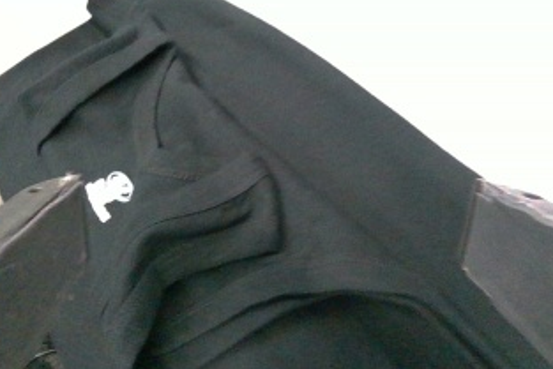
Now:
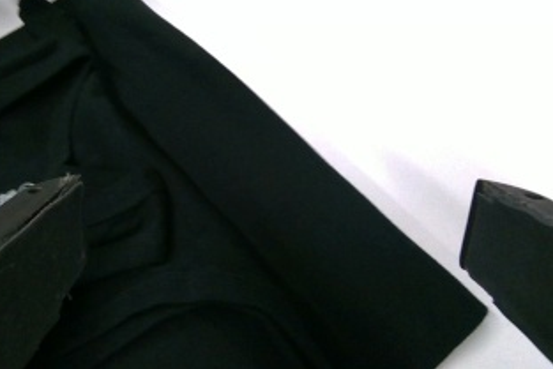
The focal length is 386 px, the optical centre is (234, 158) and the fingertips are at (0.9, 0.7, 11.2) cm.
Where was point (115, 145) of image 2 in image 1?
[209, 132]
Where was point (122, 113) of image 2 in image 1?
[211, 100]
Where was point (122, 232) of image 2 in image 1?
[233, 218]
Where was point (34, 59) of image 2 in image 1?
[116, 47]
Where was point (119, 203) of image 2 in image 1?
[226, 189]
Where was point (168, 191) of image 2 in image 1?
[274, 177]
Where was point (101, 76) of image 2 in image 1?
[185, 64]
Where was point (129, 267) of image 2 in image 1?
[243, 256]
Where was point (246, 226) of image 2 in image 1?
[363, 213]
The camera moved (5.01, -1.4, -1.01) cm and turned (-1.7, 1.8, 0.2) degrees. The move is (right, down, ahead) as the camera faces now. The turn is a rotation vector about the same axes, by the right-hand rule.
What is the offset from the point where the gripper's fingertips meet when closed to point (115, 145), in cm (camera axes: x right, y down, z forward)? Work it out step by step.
In image 1: (209, 132)
Lens distortion: small
With the camera's turn undone = (209, 132) rotated by (1.7, -1.8, -0.2) degrees = (197, 120)
Disparity in x = 197 - 115 = 82 px
Pixels from centre = 197 - 234 = -37 px
Depth = (focal length * move right - pixels from centre * move ahead) / disparity = (386 * 5.01 - (-37) * (-1.01)) / 82 = (1933.86 - 37.37) / 82 = 1896.49 / 82 = 23.1 cm
Right of the camera = (x - centre x) * depth / focal length = (115 - 234) * 23.1 / 386 = -7.1 cm
Down from the camera = (y - centre y) * depth / focal length = (145 - 158) * 23.1 / 386 = -0.8 cm
From the fingertips = (right, down, depth) - fingertips = (-7.1, -0.8, 23.1) - (0.9, 0.7, 11.2) = (-8.0, -1.5, 11.9) cm
If I closed now, would that point be between the fingertips? no
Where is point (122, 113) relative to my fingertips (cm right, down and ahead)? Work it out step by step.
In image 1: (211, 100)
Lens distortion: small
With the camera's turn undone = (211, 100) rotated by (1.7, -1.8, -0.2) degrees = (198, 88)
Disparity in x = 198 - 122 = 76 px
Pixels from centre = 198 - 234 = -36 px
Depth = (focal length * move right - pixels from centre * move ahead) / disparity = (386 * 5.01 - (-36) * (-1.01)) / 76 = (1933.86 - 36.36) / 76 = 1897.5 / 76 = 25.0 cm
Right of the camera = (x - centre x) * depth / focal length = (122 - 234) * 25.0 / 386 = -7.3 cm
Down from the camera = (y - centre y) * depth / focal length = (113 - 158) * 25.0 / 386 = -2.9 cm
From the fingertips = (right, down, depth) - fingertips = (-7.3, -2.9, 25.0) - (0.9, 0.7, 11.2) = (-8.2, -3.6, 13.8) cm
If I closed now, would that point be between the fingertips? no
